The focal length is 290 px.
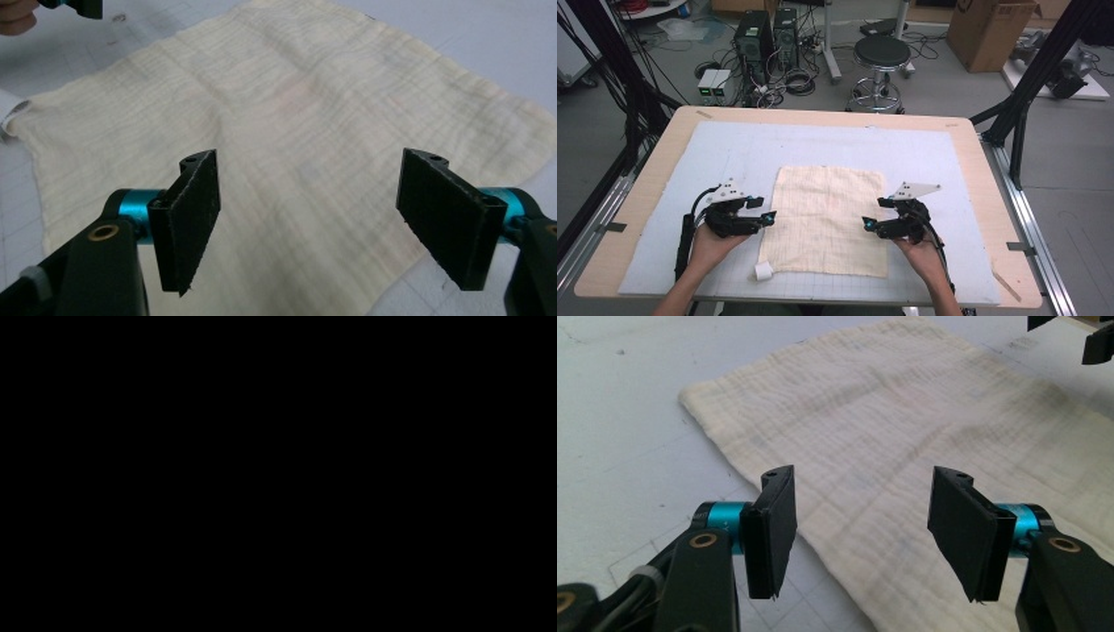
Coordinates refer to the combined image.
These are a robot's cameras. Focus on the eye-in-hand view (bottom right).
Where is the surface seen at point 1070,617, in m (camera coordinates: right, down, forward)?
(0.040, 0.025, 0.049)

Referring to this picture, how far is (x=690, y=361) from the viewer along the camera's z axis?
0.235 m

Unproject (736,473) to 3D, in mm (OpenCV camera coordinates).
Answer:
(-61, 0, 174)

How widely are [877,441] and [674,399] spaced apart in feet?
0.491

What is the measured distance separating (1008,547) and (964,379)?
248 millimetres

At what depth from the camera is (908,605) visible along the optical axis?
0.461 feet

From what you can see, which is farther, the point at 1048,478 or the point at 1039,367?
the point at 1039,367

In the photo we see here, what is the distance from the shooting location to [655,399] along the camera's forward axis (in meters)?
0.202

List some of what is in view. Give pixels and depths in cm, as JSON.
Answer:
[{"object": "cloth", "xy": [898, 428], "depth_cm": 21.9}]

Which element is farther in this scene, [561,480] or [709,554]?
[561,480]

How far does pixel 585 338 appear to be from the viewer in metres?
0.234

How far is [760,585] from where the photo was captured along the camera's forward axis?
0.076m

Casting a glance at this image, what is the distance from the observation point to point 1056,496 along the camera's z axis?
199 mm

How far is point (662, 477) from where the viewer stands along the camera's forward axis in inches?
6.49

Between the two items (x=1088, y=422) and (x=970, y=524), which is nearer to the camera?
(x=970, y=524)

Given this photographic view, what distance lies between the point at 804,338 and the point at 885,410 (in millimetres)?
123

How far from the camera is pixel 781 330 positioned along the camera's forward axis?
0.936ft

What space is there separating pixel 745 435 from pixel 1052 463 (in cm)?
23.3
